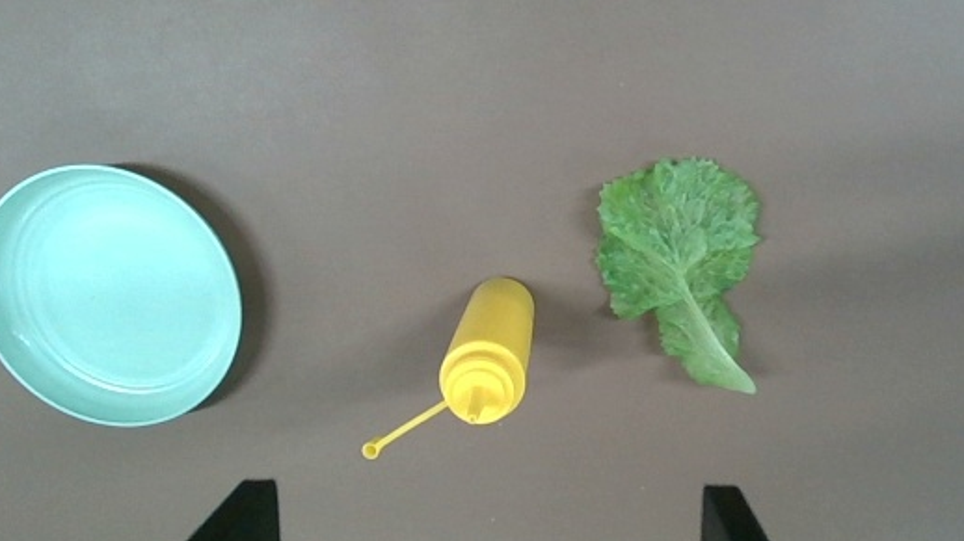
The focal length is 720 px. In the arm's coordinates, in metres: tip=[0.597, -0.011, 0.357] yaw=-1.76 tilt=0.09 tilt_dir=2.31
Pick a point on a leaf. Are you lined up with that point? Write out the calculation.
Leaf: pixel (678, 218)
Going straight down, the gripper lands at: (552, 226)
Error right in the image ~ 0.087 m
Error up in the image ~ 0.008 m
Image right, in the arm's axes = (cos(yaw), sin(yaw)) = (cos(-1.76), sin(-1.76)) = (-0.188, -0.982)
Image up, in the arm's axes = (-sin(yaw), cos(yaw)) = (0.982, -0.188)
Move = error right * image right + error up * image up = 0.087 * (-0.188, -0.982) + 0.008 * (0.982, -0.188) = (-0.008, -0.087) m
New position = tip + move = (0.597, -0.011) + (-0.008, -0.087) = (0.589, -0.098) m
Distance to move = sqrt((-0.008)**2 + (-0.087)**2) = 0.087 m
Lined up (within 0.02 m)? 0.087 >= 0.02, so no
